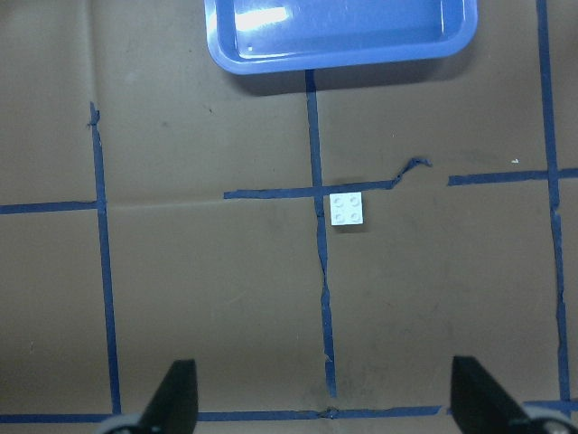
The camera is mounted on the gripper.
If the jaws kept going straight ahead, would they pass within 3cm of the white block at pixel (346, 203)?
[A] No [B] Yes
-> [A]
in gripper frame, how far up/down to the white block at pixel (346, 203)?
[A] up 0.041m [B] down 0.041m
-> [A]
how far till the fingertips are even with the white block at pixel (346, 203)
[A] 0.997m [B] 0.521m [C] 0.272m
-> [C]
